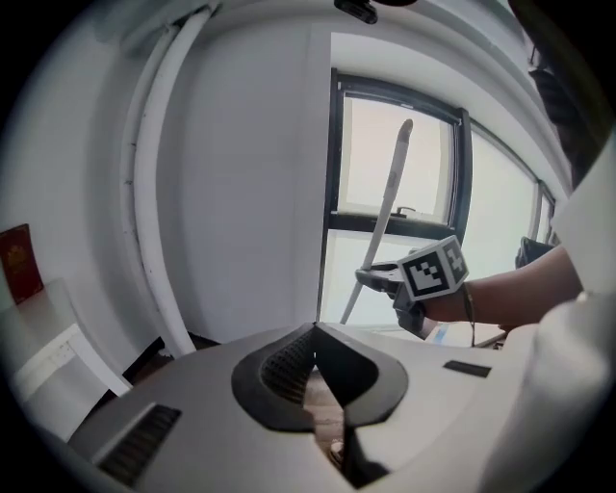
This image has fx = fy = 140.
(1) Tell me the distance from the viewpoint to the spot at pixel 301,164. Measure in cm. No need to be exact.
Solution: approx. 46 centimetres
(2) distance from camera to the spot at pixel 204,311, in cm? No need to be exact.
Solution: approx. 73 centimetres
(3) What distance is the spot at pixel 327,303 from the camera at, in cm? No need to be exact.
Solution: approx. 101 centimetres
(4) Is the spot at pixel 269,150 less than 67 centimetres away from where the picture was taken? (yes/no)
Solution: yes
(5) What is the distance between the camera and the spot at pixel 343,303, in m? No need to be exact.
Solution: approx. 1.00 metres
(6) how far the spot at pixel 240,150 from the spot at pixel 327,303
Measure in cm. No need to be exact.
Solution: approx. 103 centimetres
